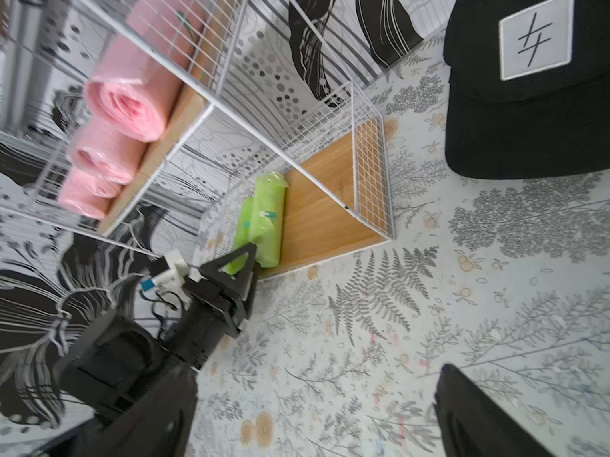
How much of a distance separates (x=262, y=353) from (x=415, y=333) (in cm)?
25.3

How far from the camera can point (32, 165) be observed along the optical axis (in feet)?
2.015

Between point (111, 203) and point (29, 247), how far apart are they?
419mm

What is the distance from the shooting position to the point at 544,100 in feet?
0.778

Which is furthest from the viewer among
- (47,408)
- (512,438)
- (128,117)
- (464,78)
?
(47,408)

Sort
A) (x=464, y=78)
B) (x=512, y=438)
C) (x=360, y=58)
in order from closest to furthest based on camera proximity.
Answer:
(x=512, y=438) < (x=464, y=78) < (x=360, y=58)

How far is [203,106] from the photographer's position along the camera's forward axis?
0.175 meters

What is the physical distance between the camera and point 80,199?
0.307m

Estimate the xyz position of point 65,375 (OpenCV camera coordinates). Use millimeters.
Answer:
(-217, 125, 254)

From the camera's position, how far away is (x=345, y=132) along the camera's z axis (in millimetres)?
463

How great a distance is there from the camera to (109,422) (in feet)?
0.862

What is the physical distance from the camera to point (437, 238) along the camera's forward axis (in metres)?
0.292

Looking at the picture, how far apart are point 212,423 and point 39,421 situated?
0.334m

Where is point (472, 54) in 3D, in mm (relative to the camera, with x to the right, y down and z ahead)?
(171, -165, 264)

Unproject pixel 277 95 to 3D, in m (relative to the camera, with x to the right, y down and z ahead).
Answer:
(-0.054, -0.245, 0.532)

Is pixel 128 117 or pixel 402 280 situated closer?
pixel 128 117

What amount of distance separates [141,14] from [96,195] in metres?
0.186

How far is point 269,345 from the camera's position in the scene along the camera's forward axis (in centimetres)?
42.5

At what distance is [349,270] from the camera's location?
0.363m

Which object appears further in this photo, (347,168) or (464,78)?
(347,168)

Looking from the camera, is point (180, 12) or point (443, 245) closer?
point (180, 12)

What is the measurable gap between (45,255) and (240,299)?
1.688ft

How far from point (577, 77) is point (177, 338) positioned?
0.461 meters
